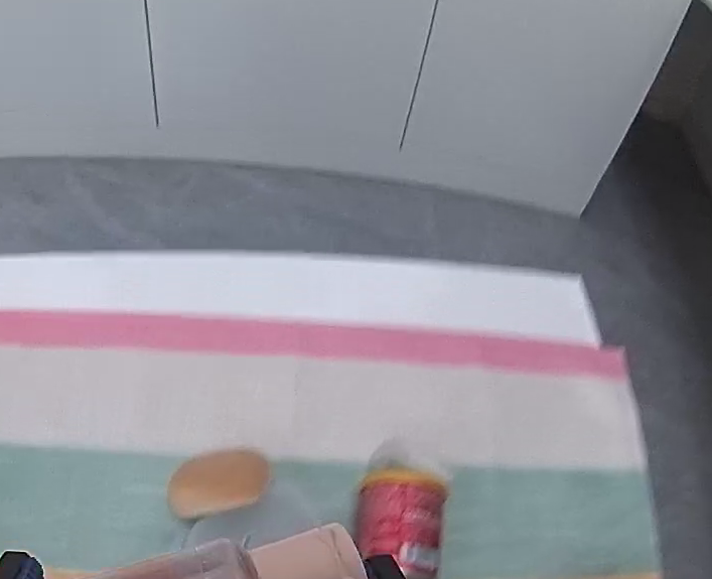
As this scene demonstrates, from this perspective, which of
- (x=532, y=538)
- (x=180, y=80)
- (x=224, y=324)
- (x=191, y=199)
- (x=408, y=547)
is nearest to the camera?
(x=408, y=547)

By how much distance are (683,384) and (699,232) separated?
0.50 m

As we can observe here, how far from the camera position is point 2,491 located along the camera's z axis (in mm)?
341

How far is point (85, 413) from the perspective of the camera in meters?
0.39

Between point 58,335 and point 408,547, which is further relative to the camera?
point 58,335

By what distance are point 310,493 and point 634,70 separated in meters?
0.99

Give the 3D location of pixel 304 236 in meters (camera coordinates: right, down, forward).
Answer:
(-0.090, -0.096, 1.119)

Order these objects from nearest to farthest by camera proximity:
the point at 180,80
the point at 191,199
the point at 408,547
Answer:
the point at 408,547, the point at 180,80, the point at 191,199

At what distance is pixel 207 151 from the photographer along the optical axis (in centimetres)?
117.2

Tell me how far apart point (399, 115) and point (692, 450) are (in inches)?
32.07

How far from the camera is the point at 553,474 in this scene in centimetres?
43.6

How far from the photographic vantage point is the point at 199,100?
107.0 centimetres

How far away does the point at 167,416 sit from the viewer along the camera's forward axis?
402mm

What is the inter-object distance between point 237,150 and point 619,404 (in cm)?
89.3

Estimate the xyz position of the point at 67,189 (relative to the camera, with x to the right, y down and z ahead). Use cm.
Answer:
(-54.1, -21.0, 109.8)

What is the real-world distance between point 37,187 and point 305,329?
87.9cm

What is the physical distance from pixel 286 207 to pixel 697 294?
935 mm

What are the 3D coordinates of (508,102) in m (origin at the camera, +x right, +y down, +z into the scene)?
(0.291, -0.346, 1.086)

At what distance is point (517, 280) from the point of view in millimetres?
540

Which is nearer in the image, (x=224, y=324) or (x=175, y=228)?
(x=224, y=324)

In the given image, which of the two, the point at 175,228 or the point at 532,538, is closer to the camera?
the point at 532,538

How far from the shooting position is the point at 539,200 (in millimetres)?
1281

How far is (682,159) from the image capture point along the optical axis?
160.3 centimetres
